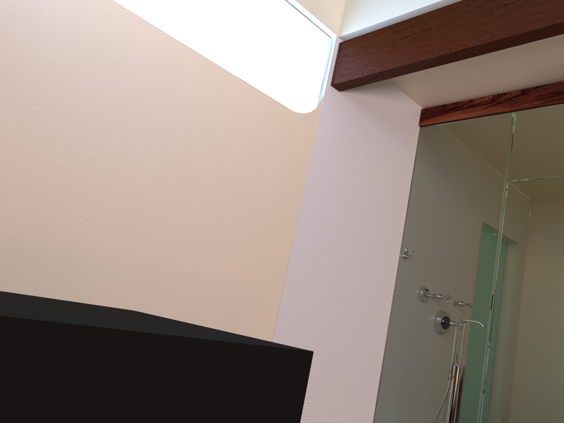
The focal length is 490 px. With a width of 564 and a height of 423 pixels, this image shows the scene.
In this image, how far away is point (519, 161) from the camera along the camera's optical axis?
9.91 feet

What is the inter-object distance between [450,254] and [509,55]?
124 centimetres

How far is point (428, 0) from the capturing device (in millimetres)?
2579

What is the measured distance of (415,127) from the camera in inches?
141

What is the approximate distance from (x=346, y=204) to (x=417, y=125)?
107 centimetres

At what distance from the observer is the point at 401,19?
272 centimetres

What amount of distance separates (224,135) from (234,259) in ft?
1.96

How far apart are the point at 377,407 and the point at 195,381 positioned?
2637mm

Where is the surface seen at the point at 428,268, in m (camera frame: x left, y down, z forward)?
(-0.97, 0.25, 3.22)

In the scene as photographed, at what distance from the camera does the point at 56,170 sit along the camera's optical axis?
5.81 ft

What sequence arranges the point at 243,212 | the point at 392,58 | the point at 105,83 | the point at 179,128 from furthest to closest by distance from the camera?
the point at 392,58 > the point at 243,212 > the point at 179,128 > the point at 105,83

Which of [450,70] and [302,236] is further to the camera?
[450,70]

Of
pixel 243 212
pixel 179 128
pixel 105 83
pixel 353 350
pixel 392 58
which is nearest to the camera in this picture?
pixel 105 83

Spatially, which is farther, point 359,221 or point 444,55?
point 359,221

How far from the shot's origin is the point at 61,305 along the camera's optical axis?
1.14 m

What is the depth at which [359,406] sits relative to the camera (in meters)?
3.11

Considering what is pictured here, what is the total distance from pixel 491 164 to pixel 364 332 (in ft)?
4.45

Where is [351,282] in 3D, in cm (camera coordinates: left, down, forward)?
(-43, 32, 301)

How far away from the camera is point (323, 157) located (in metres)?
2.83

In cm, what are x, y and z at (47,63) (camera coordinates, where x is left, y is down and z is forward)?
(85, -61, 176)

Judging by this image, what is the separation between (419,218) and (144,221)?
2.04 meters

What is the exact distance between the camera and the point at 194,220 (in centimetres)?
219

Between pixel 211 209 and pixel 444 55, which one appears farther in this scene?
pixel 444 55
